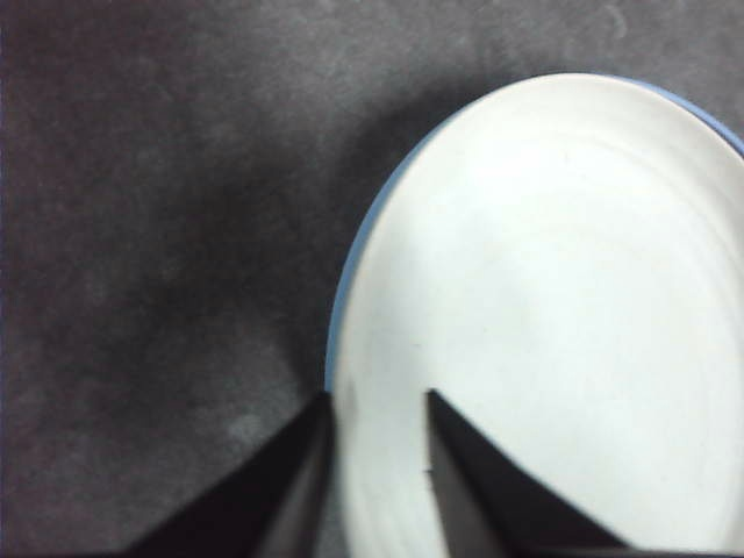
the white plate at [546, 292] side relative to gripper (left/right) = right
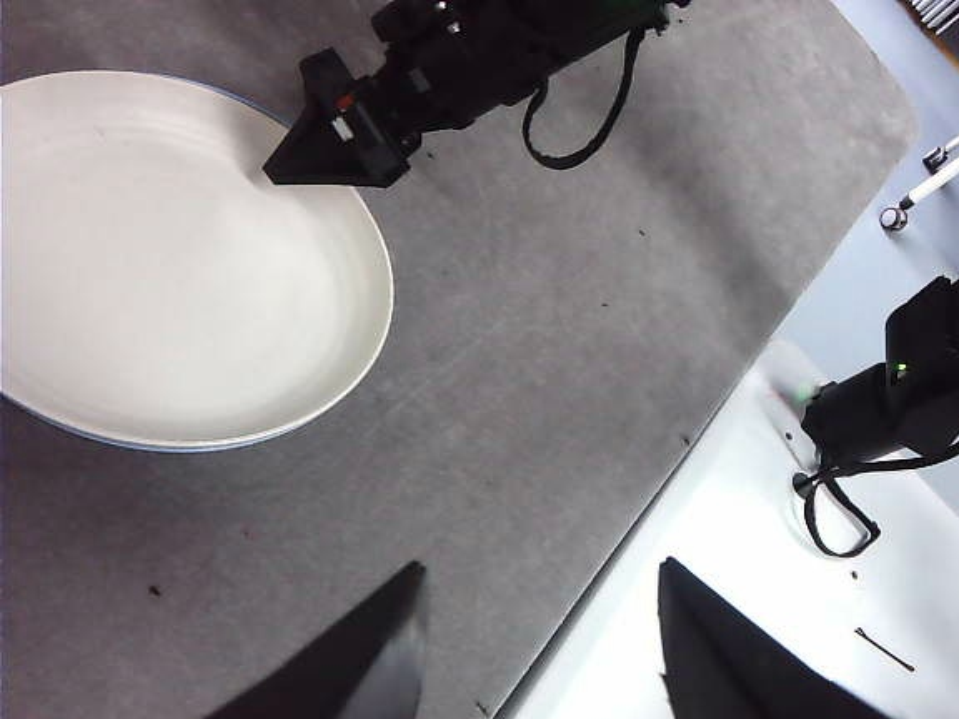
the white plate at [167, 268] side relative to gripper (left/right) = left
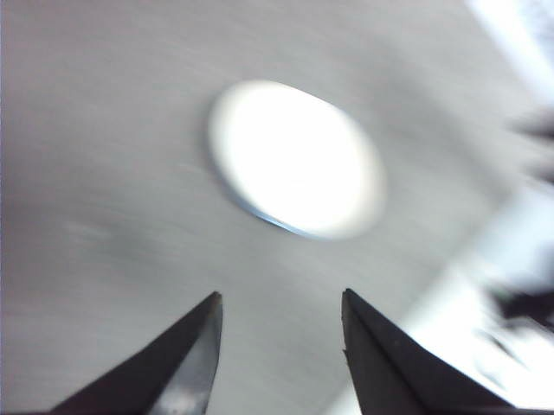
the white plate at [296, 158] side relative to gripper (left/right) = right
